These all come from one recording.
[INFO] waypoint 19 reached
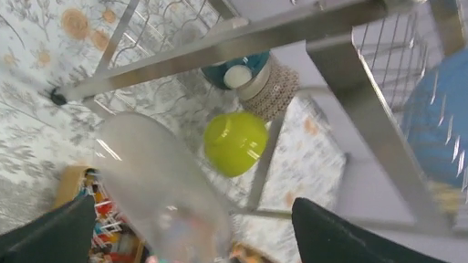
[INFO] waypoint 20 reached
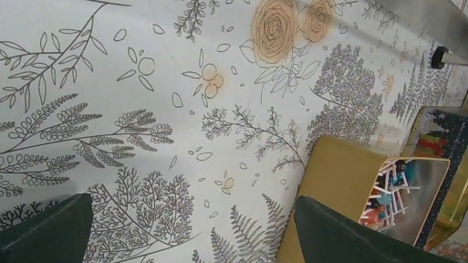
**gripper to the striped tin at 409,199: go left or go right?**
From what I can see, right.

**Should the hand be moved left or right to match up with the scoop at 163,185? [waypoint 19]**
Should be left.

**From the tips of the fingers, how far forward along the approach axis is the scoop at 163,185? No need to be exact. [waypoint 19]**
It's 0.04m.

